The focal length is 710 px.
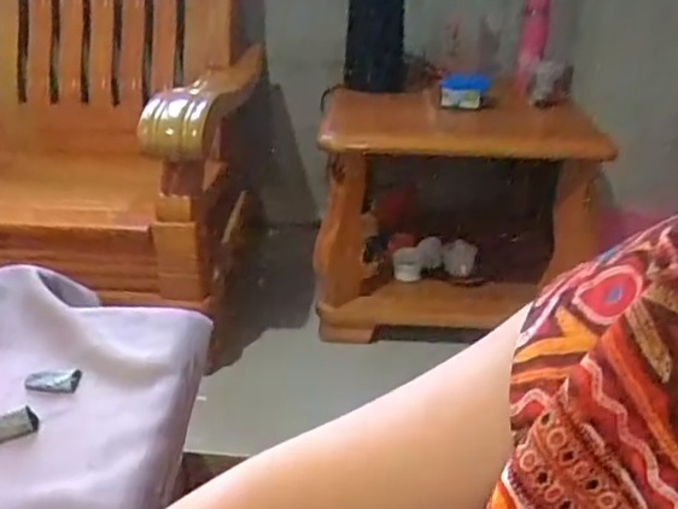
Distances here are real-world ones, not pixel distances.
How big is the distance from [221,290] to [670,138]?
3.431 ft

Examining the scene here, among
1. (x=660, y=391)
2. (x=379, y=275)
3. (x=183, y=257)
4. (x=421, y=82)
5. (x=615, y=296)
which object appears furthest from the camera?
(x=421, y=82)

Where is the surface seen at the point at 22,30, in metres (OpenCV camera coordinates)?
(-1.013, -0.716, 2.263)

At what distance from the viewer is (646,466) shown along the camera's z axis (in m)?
0.233

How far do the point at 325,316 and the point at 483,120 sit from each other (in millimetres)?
581

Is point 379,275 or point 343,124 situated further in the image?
point 379,275

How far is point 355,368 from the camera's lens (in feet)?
5.496

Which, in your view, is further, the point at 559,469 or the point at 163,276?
the point at 163,276

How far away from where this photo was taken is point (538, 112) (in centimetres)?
156.4

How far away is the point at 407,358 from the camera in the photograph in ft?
5.530

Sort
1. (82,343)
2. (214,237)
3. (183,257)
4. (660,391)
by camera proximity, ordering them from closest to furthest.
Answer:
1. (660,391)
2. (82,343)
3. (183,257)
4. (214,237)

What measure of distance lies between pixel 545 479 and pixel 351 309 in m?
1.430

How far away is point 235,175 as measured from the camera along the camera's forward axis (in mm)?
1603

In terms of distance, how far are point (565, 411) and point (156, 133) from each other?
119.8cm

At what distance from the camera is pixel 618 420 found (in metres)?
0.233

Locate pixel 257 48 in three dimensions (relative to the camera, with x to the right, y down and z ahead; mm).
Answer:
(-219, -552, 1899)

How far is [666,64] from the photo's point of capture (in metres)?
1.413

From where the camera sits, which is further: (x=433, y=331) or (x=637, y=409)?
(x=433, y=331)

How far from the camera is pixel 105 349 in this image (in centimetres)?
66.5

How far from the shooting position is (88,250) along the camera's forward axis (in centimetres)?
144.7

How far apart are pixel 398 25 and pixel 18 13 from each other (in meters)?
1.232

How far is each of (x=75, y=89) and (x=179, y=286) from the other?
127.3cm

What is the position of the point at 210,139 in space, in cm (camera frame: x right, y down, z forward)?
(-25.5, -22.8, 140.2)
